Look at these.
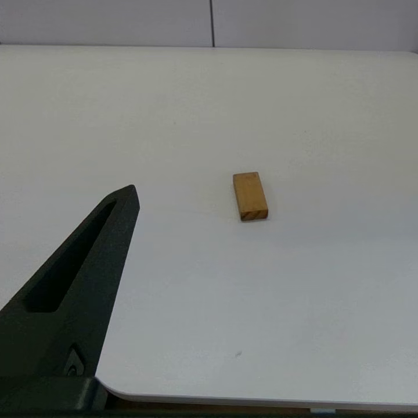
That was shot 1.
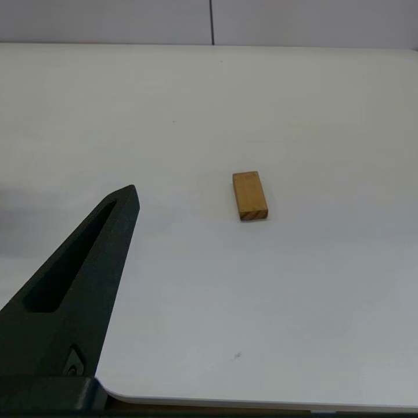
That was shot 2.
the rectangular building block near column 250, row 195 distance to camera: 39.9 centimetres.
